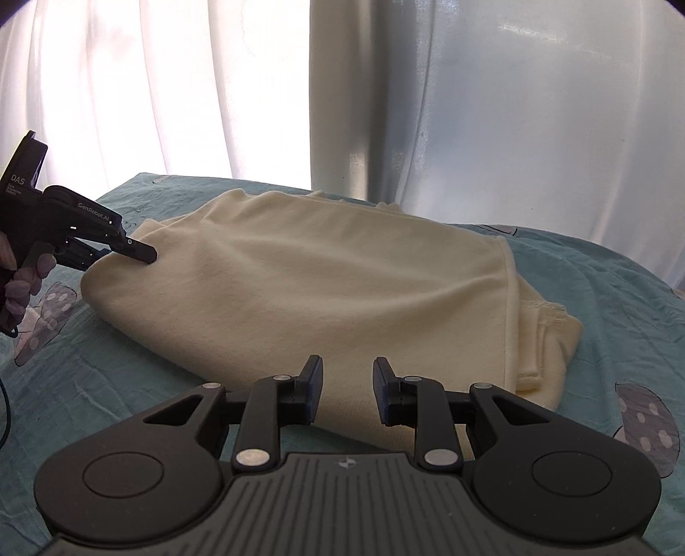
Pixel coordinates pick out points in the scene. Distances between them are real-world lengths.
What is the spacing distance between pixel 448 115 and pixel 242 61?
1.116 ft

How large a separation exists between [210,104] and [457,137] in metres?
0.43

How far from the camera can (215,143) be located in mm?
528

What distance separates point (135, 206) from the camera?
18.38 inches

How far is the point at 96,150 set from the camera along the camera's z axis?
55.2cm

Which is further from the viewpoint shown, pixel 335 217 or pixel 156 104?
pixel 156 104

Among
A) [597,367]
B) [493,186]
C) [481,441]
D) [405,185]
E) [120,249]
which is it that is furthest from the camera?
[405,185]

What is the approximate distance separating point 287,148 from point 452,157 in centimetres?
27.0

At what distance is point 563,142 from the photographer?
34.3cm

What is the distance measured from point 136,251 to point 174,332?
11.4 centimetres

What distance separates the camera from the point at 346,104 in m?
0.40

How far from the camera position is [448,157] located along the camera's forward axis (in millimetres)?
433

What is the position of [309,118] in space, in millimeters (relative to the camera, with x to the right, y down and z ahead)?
(-59, -259, 423)

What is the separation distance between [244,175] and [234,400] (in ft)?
1.82

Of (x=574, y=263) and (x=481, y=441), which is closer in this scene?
(x=481, y=441)

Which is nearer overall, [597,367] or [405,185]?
[597,367]

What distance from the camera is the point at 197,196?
463 mm

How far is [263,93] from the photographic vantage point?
0.44 m

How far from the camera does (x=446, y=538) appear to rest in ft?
0.12

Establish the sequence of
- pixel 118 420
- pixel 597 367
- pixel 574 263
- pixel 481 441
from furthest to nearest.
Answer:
pixel 574 263 → pixel 597 367 → pixel 118 420 → pixel 481 441

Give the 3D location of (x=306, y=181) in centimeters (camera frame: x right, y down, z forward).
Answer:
(-7.4, -18.9, 52.0)

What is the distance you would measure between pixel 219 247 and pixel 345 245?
0.13m

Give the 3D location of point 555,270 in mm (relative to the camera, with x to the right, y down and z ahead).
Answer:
(226, -23, 297)
